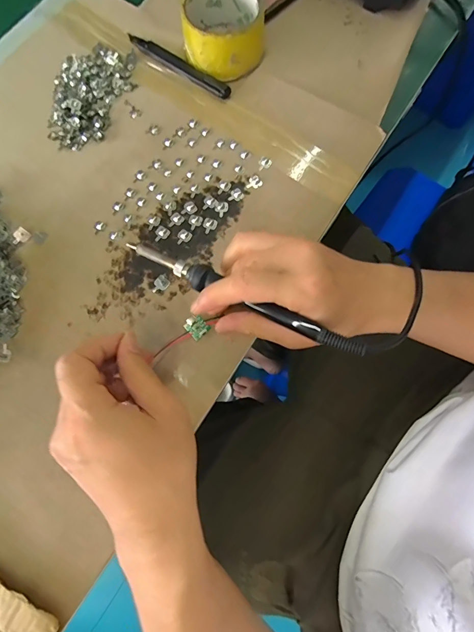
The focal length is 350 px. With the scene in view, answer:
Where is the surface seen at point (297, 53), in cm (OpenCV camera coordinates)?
(6.8, -29.3, 39.4)

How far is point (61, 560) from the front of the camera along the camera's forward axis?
0.28 m

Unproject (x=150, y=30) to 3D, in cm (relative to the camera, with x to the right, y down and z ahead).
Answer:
(-9.9, -32.8, 40.6)

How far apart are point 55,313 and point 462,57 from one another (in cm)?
151.6

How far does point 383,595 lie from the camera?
28.3cm

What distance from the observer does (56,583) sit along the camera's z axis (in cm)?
26.8

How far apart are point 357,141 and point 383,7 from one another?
0.19 m

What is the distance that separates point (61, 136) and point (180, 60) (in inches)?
6.07

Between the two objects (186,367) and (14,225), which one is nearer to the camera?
(186,367)

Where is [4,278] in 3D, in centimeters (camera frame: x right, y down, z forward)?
(-21.2, -3.4, 32.1)

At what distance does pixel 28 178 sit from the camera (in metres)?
0.36

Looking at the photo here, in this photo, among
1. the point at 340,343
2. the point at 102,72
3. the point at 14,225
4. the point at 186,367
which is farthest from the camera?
the point at 102,72

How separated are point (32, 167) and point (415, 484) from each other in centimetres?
47.5

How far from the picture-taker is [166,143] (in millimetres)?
368

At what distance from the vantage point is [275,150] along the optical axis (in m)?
0.36

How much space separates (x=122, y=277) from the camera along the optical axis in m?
0.33

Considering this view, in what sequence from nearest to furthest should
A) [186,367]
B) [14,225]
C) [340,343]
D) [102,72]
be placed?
1. [340,343]
2. [186,367]
3. [14,225]
4. [102,72]

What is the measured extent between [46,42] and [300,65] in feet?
0.95

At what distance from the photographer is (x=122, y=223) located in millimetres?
344

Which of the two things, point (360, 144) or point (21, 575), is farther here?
point (360, 144)

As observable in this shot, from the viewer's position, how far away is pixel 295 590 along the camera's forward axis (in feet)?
1.28

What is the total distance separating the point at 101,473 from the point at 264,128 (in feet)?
1.15

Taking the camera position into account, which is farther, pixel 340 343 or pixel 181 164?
pixel 181 164
